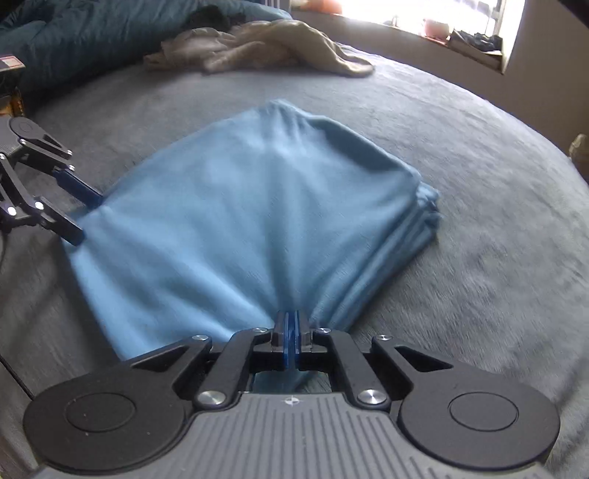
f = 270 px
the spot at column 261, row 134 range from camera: 290 mm
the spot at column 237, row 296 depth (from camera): 173 mm
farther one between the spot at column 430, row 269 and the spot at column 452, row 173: The spot at column 452, row 173
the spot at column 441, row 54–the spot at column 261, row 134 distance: 1573 mm
